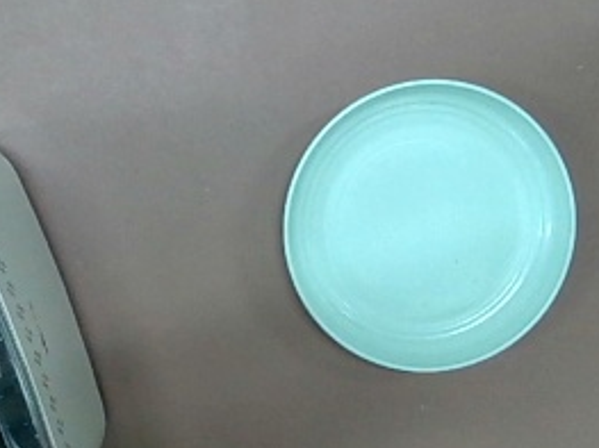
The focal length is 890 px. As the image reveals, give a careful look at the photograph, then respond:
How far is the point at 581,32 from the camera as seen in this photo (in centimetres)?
62.4

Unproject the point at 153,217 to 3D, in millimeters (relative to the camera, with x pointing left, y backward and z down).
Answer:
(102, -604, -5)

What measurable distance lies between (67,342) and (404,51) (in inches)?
11.71

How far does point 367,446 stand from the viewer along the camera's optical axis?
640 millimetres

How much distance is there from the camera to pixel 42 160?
591 mm

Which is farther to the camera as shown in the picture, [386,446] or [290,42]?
[386,446]

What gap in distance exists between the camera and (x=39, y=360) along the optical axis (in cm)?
46.4

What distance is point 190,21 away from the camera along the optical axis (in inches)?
23.31

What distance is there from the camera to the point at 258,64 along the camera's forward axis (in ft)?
1.97

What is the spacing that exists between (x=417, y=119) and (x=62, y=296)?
0.27 metres

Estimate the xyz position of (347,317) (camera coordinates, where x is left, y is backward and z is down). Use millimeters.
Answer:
(-32, -618, 64)

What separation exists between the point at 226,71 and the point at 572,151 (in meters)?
0.25

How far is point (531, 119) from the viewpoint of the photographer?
0.63 m

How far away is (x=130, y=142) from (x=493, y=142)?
24.8 centimetres

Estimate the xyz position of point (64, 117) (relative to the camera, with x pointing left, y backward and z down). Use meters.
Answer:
(0.160, -0.590, -0.073)

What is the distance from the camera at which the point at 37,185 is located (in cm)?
59.3

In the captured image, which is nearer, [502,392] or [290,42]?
[290,42]

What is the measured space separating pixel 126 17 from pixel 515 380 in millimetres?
374

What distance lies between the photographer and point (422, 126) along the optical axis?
0.61 meters

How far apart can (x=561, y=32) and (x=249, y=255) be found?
264mm

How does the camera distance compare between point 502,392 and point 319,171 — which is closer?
point 319,171
